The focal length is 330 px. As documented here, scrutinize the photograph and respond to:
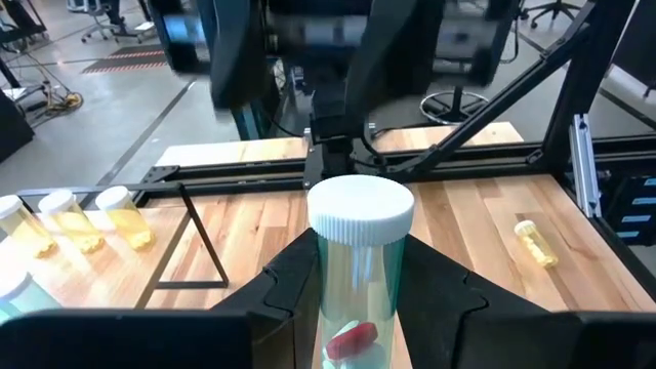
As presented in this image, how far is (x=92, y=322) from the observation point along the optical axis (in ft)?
0.112

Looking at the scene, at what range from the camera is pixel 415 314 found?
0.081 meters

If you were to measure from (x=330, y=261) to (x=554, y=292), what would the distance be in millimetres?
421

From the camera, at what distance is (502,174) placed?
1.854 ft

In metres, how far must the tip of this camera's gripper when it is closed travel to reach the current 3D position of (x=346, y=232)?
0.029

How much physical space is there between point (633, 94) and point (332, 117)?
299.2cm

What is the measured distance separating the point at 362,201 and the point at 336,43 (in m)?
0.112

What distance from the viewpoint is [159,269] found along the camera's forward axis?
1.000ft

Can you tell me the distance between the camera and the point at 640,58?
2.321 meters

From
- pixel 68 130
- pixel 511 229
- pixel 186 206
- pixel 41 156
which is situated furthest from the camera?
pixel 68 130

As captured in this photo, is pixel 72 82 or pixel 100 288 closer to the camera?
pixel 100 288

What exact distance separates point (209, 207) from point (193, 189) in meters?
0.056

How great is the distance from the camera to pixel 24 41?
4044mm

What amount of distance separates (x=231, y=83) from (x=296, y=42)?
58 millimetres

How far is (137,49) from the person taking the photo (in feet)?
15.141

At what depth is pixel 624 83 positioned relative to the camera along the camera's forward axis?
248.8 centimetres

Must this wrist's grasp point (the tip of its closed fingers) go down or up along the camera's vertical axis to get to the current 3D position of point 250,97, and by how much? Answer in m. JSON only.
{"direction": "up", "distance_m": 0.056}

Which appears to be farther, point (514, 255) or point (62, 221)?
point (514, 255)

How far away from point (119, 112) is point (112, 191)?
10.892 ft

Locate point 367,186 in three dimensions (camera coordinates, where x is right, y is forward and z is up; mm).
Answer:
(11, 97, 0)

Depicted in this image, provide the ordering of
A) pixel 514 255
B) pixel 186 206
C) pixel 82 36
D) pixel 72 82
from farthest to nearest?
pixel 82 36 → pixel 72 82 → pixel 514 255 → pixel 186 206

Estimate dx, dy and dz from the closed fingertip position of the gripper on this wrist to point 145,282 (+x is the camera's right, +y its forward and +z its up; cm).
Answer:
(-17.3, 18.0, -6.5)

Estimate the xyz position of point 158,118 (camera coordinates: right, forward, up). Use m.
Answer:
(-1.480, 2.845, 0.593)

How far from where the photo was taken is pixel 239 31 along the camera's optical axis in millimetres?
128

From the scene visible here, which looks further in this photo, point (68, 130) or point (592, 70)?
point (68, 130)

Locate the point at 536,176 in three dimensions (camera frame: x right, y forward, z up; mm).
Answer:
(349, 558, 17)

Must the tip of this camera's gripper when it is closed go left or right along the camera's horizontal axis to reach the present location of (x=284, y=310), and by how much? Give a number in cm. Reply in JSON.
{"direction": "left", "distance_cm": 1.8}
